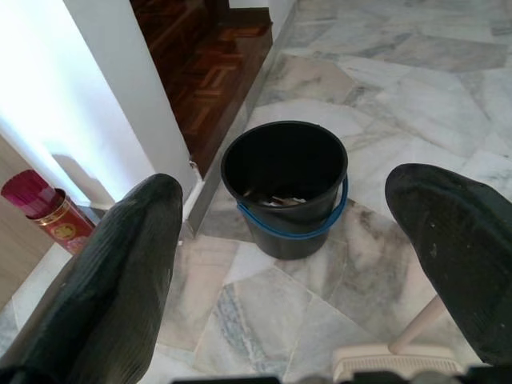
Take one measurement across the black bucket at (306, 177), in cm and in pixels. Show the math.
True size ≈ 26.5 cm
Edge pixels: (242, 212), (346, 157)
Size in the image = √((346 - 242)² + (212 - 157)²) = 118 px
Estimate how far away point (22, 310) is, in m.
0.893
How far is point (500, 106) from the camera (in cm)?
116.6
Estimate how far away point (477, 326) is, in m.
0.071
